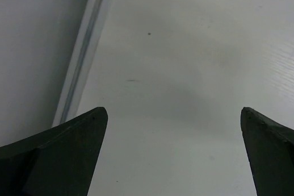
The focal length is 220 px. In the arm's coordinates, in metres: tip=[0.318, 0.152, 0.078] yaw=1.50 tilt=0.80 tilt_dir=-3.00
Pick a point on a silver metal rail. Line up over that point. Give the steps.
Silver metal rail: at (89, 44)
Where the gripper would land: (194, 93)
Offset right in the image ≈ -0.128 m
Offset up in the image ≈ 0.056 m
Image right, in the arm's axes = (cos(yaw), sin(yaw)) = (cos(1.50), sin(1.50)) = (0.071, 0.997)
Image up, in the arm's axes = (-sin(yaw), cos(yaw)) = (-0.997, 0.071)
Move = offset right × image right + offset up × image up = -0.128 × (0.071, 0.997) + 0.056 × (-0.997, 0.071) = (-0.065, -0.124) m
Goal = tip + move = (0.318, 0.152) + (-0.065, -0.124) = (0.253, 0.028) m
Distance to move = √((-0.065)² + (-0.124)²) = 0.140 m
Lined up before the move (within 0.02 m)? 0.140 ≥ 0.02, so no
